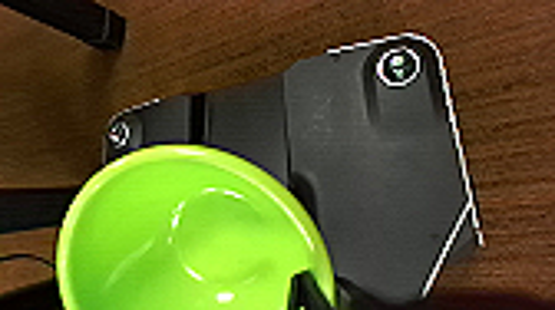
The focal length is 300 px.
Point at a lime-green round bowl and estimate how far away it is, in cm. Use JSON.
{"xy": [189, 235], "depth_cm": 16.6}
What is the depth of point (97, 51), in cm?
94.8
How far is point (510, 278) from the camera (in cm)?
43.6
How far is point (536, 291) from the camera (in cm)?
41.6
